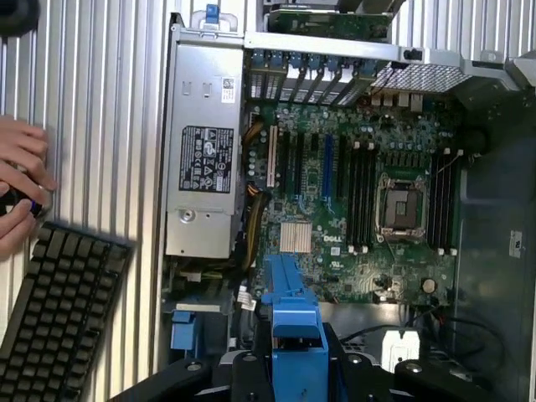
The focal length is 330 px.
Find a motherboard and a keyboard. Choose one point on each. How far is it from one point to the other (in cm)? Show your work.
Motherboard: pixel (360, 208), depth ≈ 48.5 cm
Keyboard: pixel (54, 310), depth ≈ 45.4 cm
Gap in the image plane ≈ 45.6 cm
Depth gap = 48.5 − 45.4 = 3.1 cm
Total distance = √(gap in the image plane² + depth gap²) = √(45.6² + 3.1²) = 45.7 cm
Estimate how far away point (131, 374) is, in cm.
49.0
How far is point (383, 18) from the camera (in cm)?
42.5
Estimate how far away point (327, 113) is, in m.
0.482
